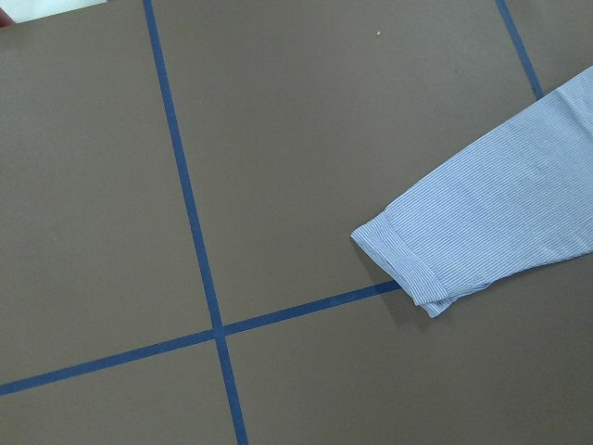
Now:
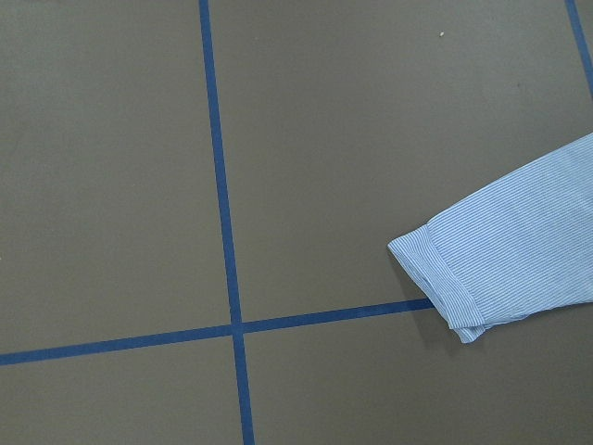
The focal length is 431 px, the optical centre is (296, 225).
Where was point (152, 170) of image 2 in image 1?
[122, 194]
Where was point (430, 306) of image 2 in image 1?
[397, 287]
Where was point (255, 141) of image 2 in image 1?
[215, 154]
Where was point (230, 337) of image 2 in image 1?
[213, 341]
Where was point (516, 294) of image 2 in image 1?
[475, 265]
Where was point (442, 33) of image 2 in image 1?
[379, 32]
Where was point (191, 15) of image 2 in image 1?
[142, 45]
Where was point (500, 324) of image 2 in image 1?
[464, 295]
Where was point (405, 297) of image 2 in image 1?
[373, 281]
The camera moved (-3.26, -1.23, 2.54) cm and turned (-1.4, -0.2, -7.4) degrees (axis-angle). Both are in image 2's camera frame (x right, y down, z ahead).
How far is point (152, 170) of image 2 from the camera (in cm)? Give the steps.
Match in image 1: (122, 194)
Lens distortion: small
Corrected for the turn = (122, 194) rotated by (1.4, 0.2, 7.4) degrees = (129, 161)
Shift in x = 129 - 152 = -23 px
Pixels from centre = 129 - 296 = -167 px
Depth = (focal length × move right - pixels from centre × move ahead) / shift = (431 × (-3.26) - (-167) × 2.54) / (-23) = (-1405.06 - (-424.18)) / (-23) = -980.88 / (-23) = 42.6 cm
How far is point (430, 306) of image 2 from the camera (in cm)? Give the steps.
Match in image 1: (397, 287)
Lens distortion: small
Corrected for the turn = (397, 287) rotated by (1.4, 0.2, 7.4) degrees = (390, 289)
Shift in x = 390 - 430 = -40 px
Pixels from centre = 390 - 296 = 94 px
Depth = (focal length × move right - pixels from centre × move ahead) / shift = (431 × (-3.26) - 94 × 2.54) / (-40) = (-1405.06 - 238.76) / (-40) = -1643.82 / (-40) = 41.1 cm
